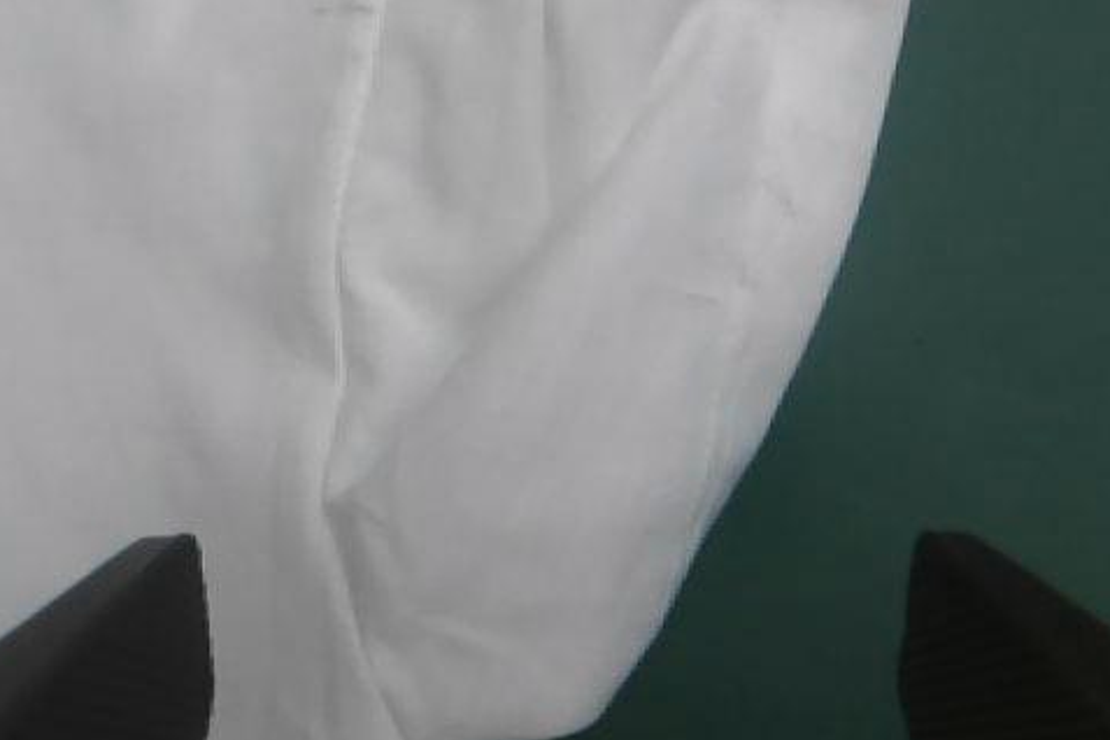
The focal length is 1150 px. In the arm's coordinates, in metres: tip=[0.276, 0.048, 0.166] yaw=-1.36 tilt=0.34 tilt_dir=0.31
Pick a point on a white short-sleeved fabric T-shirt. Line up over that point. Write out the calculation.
White short-sleeved fabric T-shirt: pixel (343, 194)
Going straight down, the gripper lands at: (557, 475)
Gap right in the picture ≈ -0.041 m
Gap up in the picture ≈ 0.052 m
Picture right, in the arm's axes = (cos(yaw), sin(yaw)) = (cos(-1.36), sin(-1.36)) = (0.209, -0.978)
Picture up, in the arm's axes = (-sin(yaw), cos(yaw)) = (0.978, 0.209)
Move = gap right · picture right + gap up · picture up = -0.041 · (0.209, -0.978) + 0.052 · (0.978, 0.209) = (0.042, 0.051) m
Goal = tip + move = (0.276, 0.048) + (0.042, 0.051) = (0.318, 0.099) m
Length of the move = √(0.042² + 0.051²) = 0.066 m
Already lined up (within 0.02 m)? 0.066 ≥ 0.02, so no
